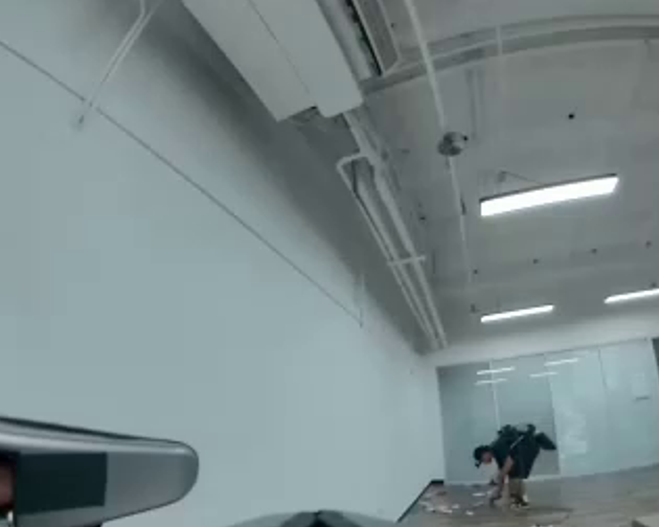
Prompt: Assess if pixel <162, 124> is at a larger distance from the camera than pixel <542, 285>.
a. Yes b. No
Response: b

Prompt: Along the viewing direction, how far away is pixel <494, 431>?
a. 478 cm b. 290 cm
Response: a

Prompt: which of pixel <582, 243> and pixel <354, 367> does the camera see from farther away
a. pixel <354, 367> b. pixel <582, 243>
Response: b

